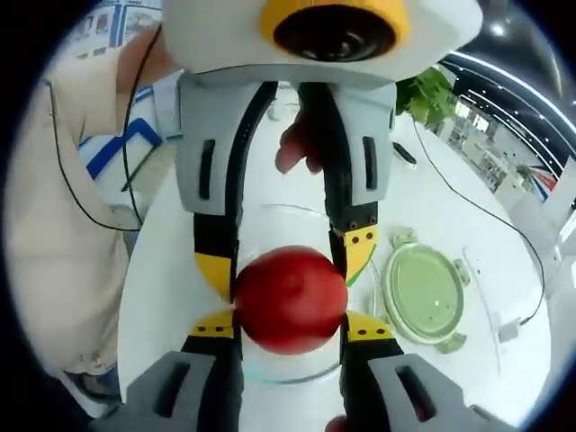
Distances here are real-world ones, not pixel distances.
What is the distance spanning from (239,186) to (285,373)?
17.4 centimetres

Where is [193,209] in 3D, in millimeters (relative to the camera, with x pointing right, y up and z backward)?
(-52, 7, -85)

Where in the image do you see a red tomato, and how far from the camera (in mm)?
(290, 299), 89 mm

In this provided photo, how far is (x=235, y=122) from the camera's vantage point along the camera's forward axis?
0.07 metres

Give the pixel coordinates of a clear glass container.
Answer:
(287, 378)

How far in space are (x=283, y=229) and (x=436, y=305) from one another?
252 millimetres

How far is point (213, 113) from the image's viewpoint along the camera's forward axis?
62 millimetres

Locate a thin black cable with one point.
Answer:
(486, 211)

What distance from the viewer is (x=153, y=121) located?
1.39m

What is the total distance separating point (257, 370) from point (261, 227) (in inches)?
7.07

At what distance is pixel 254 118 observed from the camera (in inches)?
2.96

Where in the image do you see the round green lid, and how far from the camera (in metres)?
(423, 290), 0.218 metres

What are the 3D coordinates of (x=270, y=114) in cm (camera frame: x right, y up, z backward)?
(-9.0, 34.1, -53.0)

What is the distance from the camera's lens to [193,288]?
0.606ft

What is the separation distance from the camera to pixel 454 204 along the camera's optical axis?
14.89 inches

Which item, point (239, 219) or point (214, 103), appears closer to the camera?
point (214, 103)

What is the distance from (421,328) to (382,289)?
0.08m

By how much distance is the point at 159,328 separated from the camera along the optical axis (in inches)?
5.63

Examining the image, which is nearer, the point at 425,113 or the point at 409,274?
the point at 409,274

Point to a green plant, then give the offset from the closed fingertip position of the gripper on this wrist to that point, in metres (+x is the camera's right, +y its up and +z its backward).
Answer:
(428, 90), offset (0.289, 0.361, -0.155)

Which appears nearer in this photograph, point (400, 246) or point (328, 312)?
point (328, 312)

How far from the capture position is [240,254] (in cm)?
22.6
